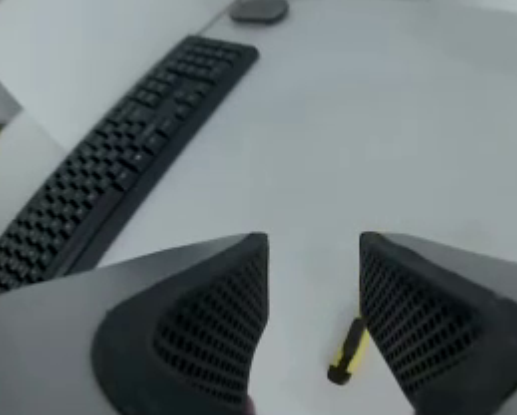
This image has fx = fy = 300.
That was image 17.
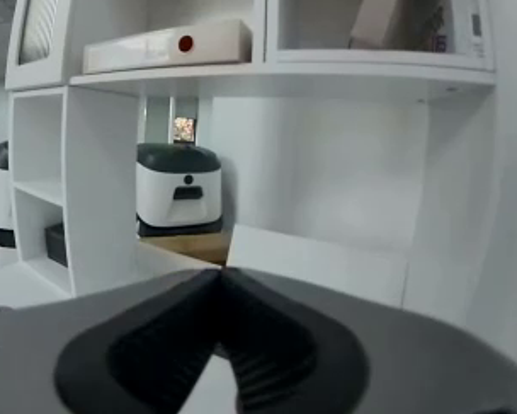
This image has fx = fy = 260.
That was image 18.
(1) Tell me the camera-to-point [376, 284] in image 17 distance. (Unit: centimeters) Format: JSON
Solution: {"result_cm": 11.5}
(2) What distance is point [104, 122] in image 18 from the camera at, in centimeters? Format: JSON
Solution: {"result_cm": 50.0}
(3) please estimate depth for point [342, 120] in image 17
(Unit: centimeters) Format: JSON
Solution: {"result_cm": 28.9}
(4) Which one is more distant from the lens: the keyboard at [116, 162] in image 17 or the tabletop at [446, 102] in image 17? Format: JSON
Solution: {"result": "keyboard"}
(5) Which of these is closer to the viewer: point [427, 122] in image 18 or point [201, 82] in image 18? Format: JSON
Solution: {"result": "point [201, 82] in image 18"}
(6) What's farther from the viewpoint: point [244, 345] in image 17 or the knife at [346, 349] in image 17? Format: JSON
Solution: {"result": "knife at [346, 349] in image 17"}
